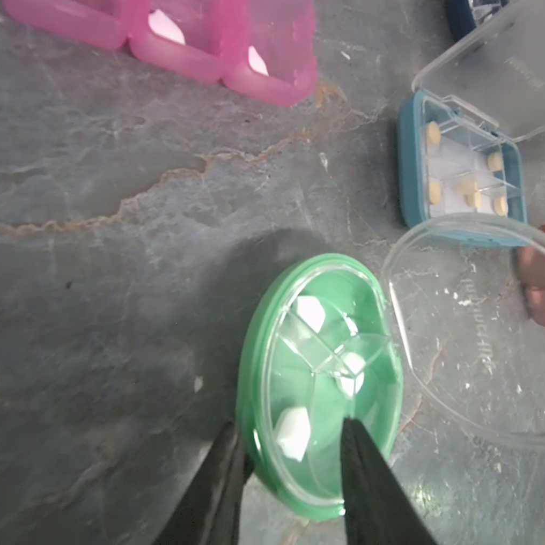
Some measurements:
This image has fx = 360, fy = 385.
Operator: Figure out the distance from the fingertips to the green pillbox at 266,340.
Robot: 2.3 centimeters
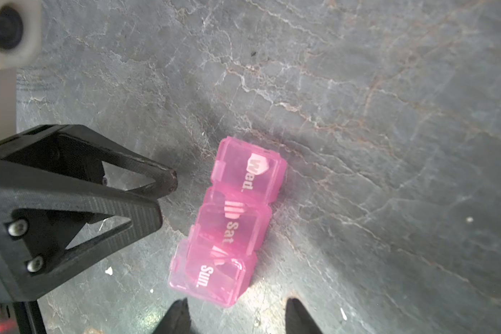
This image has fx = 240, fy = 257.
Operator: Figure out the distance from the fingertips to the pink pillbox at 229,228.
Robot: 4.9 centimeters
